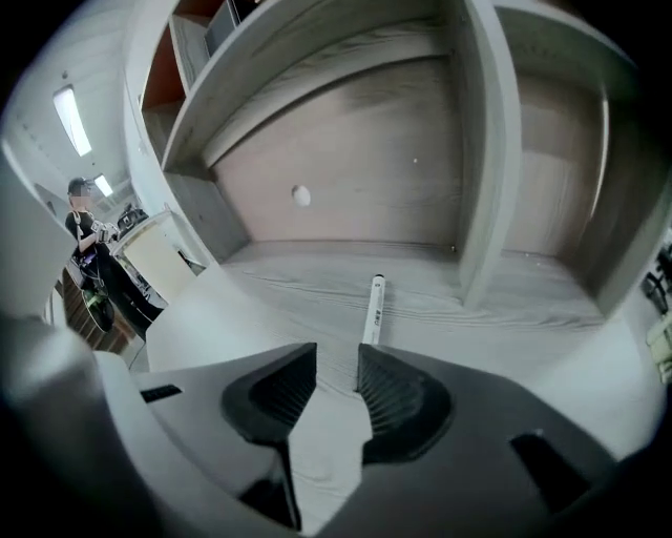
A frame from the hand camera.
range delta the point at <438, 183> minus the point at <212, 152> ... -11 cm
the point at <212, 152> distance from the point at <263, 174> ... 19 cm
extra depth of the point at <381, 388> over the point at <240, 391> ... 3 cm
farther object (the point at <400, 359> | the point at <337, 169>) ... the point at <337, 169>
